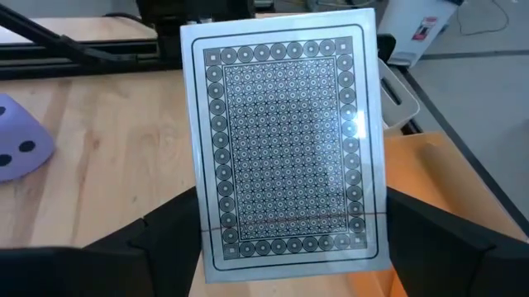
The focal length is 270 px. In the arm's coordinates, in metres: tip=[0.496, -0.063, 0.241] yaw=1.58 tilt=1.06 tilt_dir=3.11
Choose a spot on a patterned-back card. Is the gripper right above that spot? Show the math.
Patterned-back card: pixel (284, 141)
Going straight down, the gripper lands at: (291, 195)
Offset right in the picture: about -0.006 m
Offset up in the picture: about 0.007 m
Picture right, in the arm's axes = (cos(yaw), sin(yaw)) = (cos(1.58), sin(1.58)) = (-0.009, 1.000)
Picture up, in the arm's axes = (-sin(yaw), cos(yaw)) = (-1.000, -0.009)
Move = offset right * picture right + offset up * picture up = -0.006 * (-0.009, 1.000) + 0.007 * (-1.000, -0.009) = (-0.007, -0.006) m
Goal = tip + move = (0.496, -0.063) + (-0.007, -0.006) = (0.489, -0.069) m
Distance to move = sqrt((-0.007)^2 + (-0.006)^2) = 0.009 m
Lined up (within 0.02 m)? 0.009 < 0.02, so yes
